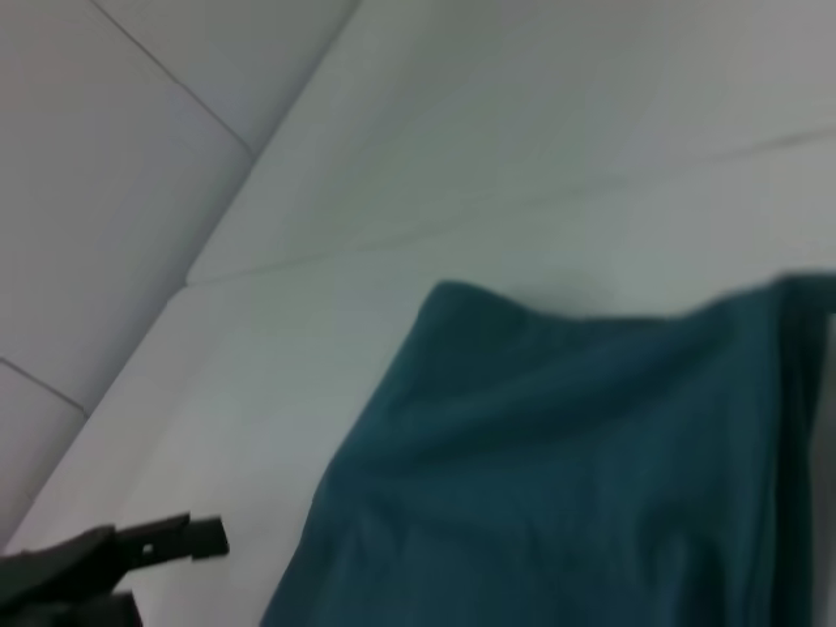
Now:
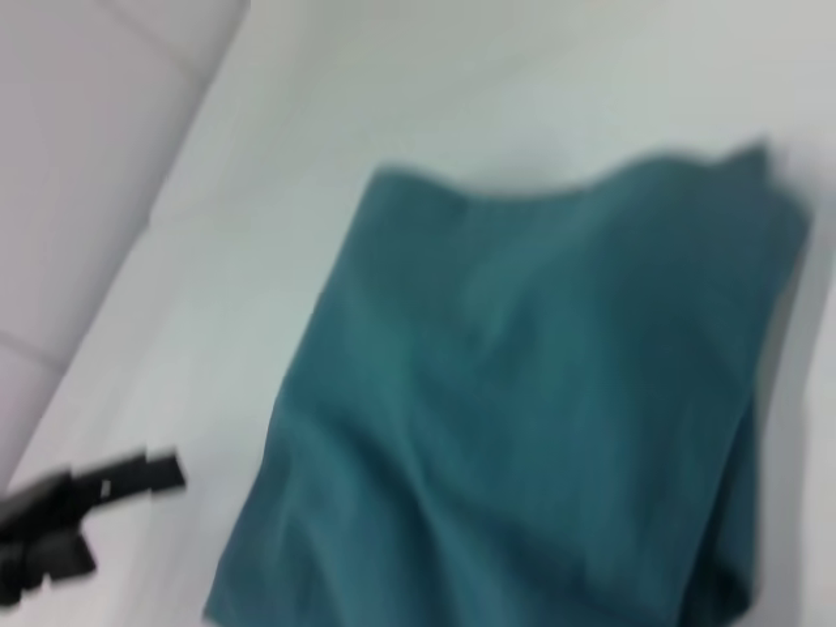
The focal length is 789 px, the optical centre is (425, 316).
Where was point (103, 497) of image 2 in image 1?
[141, 563]
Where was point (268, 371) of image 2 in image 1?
[305, 445]
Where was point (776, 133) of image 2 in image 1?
out of view
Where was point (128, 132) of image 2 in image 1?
[176, 188]
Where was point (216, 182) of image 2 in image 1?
[259, 246]
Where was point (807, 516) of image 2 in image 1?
out of view
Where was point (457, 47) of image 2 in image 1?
[514, 149]
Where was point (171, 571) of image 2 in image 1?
out of view
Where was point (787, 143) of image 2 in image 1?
out of view
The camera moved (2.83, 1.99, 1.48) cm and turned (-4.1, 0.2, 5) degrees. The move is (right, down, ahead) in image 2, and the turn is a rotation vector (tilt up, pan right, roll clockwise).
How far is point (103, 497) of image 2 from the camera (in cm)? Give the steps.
Same point in image 1: (141, 563)
Lens distortion: small
With the camera's turn undone = (141, 563) rotated by (4.1, -0.2, -5) degrees = (164, 526)
Disparity in x = 164 - 103 = 61 px
Pixels from centre = 164 - 425 = -261 px
Depth = (focal length * move right - pixels from centre * move ahead) / disparity = (789 * 2.83 - (-261) * 1.48) / 61 = (2232.87 - (-386.28)) / 61 = 2619.15 / 61 = 42.9 cm
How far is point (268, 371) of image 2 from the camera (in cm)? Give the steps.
Same point in image 1: (305, 445)
Lens distortion: small
With the camera's turn undone = (305, 445) rotated by (4.1, -0.2, -5) degrees = (312, 398)
Disparity in x = 312 - 268 = 44 px
Pixels from centre = 312 - 425 = -113 px
Depth = (focal length * move right - pixels from centre * move ahead) / disparity = (789 * 2.83 - (-113) * 1.48) / 44 = (2232.87 - (-167.24)) / 44 = 2400.11 / 44 = 54.5 cm
